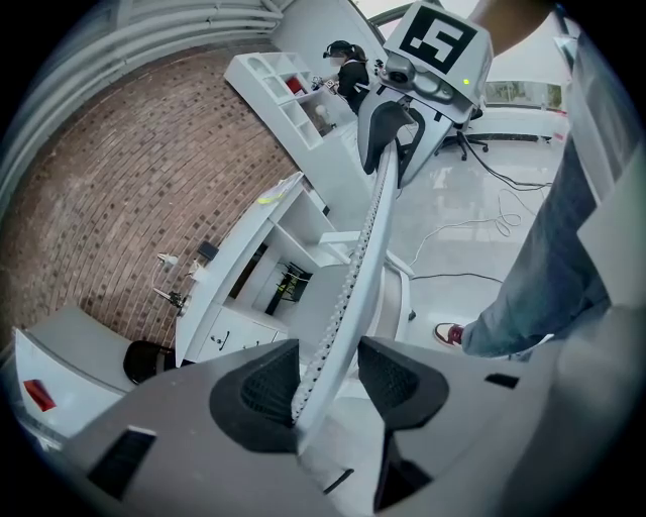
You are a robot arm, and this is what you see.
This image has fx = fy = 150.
How far does the camera sit from the point at [271, 174]?
About 51.8in.

How far does the camera sit from the point at [363, 296]?
About 3.8in.

How far does the camera sit from the point at [309, 257]?
About 41.0in.

How far does the camera sit from the point at [251, 225]?
About 31.1in.

